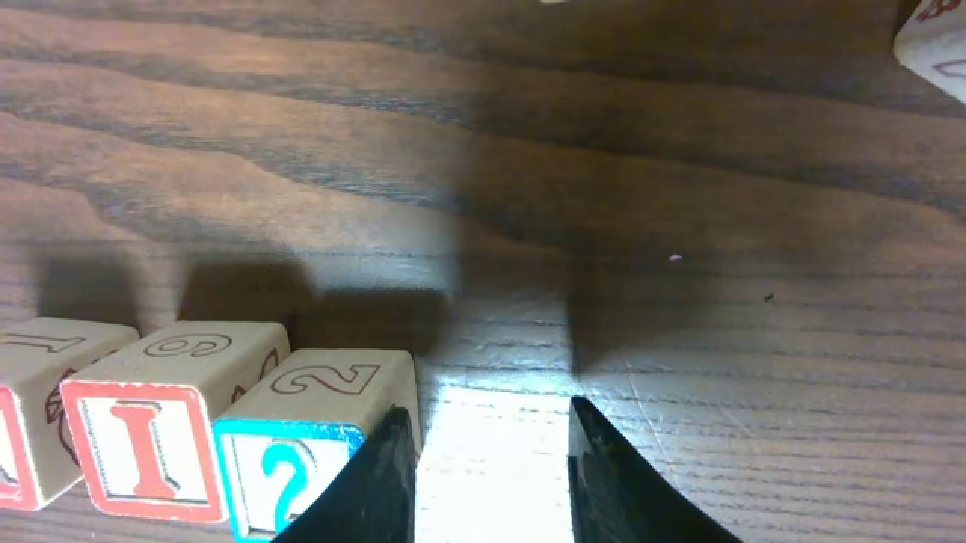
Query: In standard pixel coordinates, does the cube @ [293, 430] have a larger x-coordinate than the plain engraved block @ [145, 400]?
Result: yes
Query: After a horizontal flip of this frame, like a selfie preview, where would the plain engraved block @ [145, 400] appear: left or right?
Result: right
